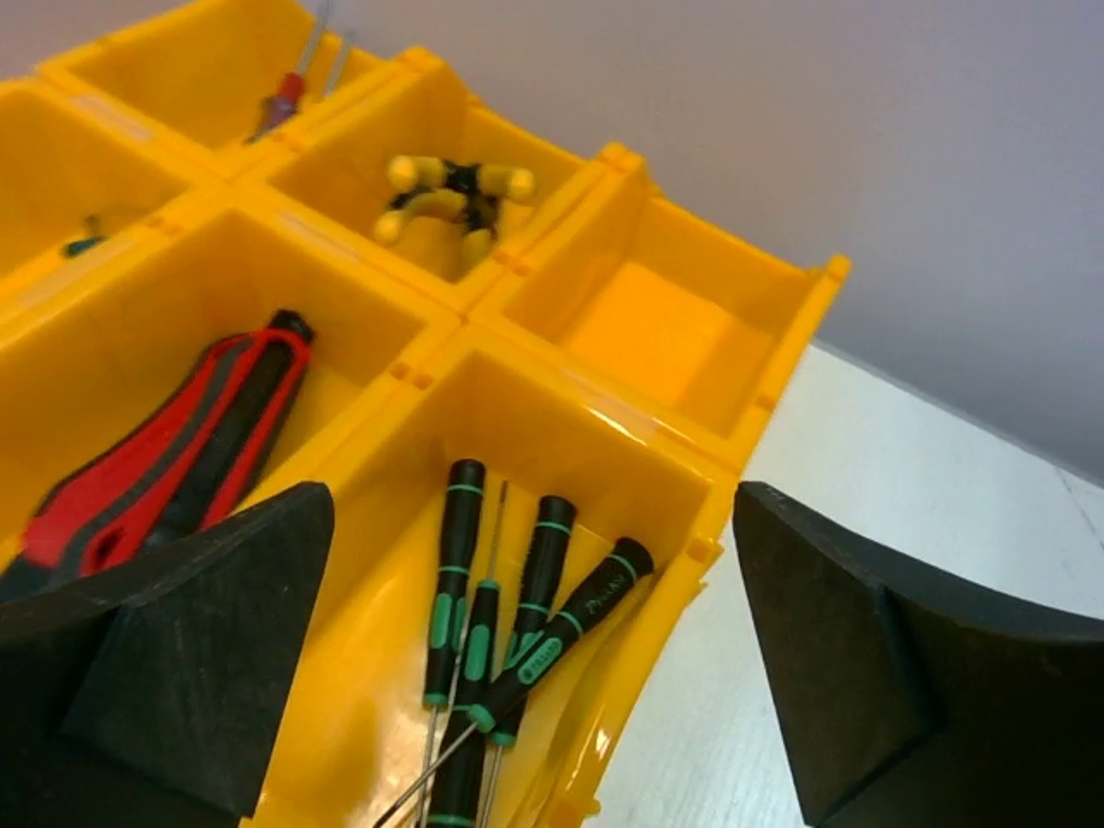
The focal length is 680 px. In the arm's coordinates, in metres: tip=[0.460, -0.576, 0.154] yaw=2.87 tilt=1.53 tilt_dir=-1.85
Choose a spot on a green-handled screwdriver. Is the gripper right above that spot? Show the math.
Green-handled screwdriver: pixel (466, 475)
Where the gripper would land: (496, 666)
Error right in the picture ≈ -0.016 m
Error up in the picture ≈ 0.077 m
Picture right, in the arm's axes = (cos(yaw), sin(yaw)) = (cos(2.87), sin(2.87)) = (-0.963, 0.268)
Picture up, in the arm's axes = (-sin(yaw), cos(yaw)) = (-0.268, -0.963)
Move = error right · picture right + error up · picture up = -0.016 · (-0.963, 0.268) + 0.077 · (-0.268, -0.963) = (-0.005, -0.078) m
Target = tip + move = (0.460, -0.576) + (-0.005, -0.078) = (0.455, -0.654) m
Distance to move = √((-0.005)² + (-0.078)²) = 0.078 m
Lined up (within 0.02 m)? 0.078 ≥ 0.02, so no
